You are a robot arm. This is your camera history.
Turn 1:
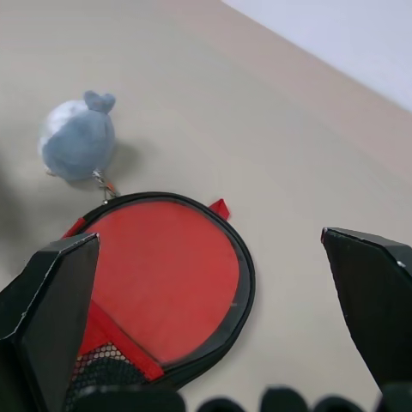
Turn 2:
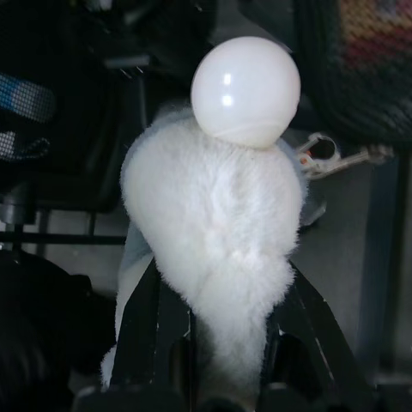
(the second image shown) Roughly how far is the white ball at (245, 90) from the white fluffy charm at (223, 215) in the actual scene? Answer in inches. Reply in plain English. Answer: My estimate is 1.0 inches.
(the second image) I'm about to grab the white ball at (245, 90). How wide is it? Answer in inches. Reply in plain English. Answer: About 0.9 inches, judging by the image.
